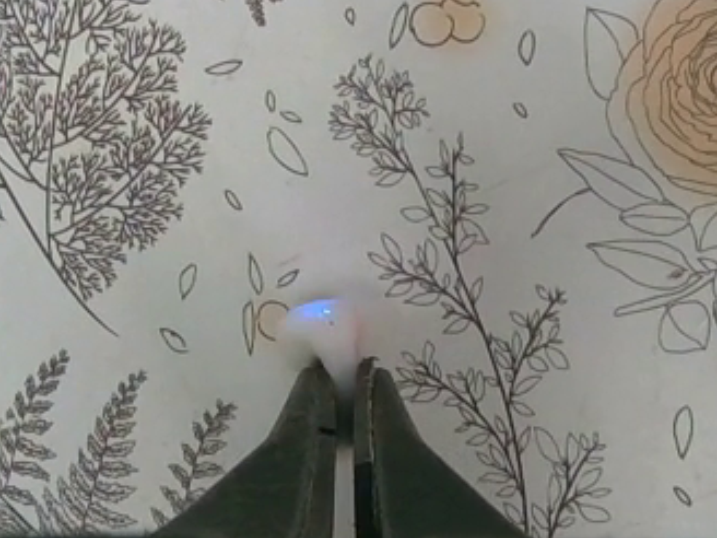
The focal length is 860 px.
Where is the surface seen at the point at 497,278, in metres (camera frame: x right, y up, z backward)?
(0.025, -0.002, -0.155)

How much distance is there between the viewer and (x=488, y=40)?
6.06 inches

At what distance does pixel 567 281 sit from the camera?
152 mm

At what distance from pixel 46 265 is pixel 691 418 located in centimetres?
12.8

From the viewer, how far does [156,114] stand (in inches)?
6.69

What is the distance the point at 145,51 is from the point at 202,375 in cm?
6.5

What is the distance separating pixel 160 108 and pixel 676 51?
9.6 cm

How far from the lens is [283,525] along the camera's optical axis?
82 mm

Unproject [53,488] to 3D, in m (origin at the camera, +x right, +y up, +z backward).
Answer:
(-0.064, -0.046, -0.178)

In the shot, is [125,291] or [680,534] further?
[125,291]

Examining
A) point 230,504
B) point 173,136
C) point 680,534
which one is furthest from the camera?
point 173,136

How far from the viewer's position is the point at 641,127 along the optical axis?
5.84 inches

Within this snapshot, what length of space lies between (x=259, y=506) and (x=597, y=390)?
0.272ft

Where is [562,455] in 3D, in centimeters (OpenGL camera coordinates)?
(3.6, -3.3, -15.3)

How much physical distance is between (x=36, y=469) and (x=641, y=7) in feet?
0.487

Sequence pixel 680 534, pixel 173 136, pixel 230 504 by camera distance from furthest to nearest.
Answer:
1. pixel 173 136
2. pixel 680 534
3. pixel 230 504

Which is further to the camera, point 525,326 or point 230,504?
point 525,326

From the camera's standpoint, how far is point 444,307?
15.7 centimetres

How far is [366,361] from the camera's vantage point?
0.157m

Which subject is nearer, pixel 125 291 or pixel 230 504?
pixel 230 504

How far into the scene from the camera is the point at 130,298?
172 millimetres

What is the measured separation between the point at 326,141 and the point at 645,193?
5.8 cm

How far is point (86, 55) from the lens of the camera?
173 mm
